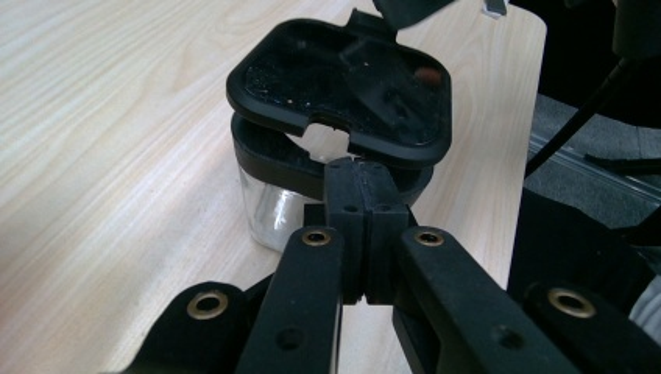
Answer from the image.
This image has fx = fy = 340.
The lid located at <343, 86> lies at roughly 129mm from the camera.
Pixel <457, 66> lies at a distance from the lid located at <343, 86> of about 209mm.
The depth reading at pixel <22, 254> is 164mm.
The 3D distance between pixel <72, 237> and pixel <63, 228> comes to 8mm.
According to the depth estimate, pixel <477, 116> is 264mm from the camera.
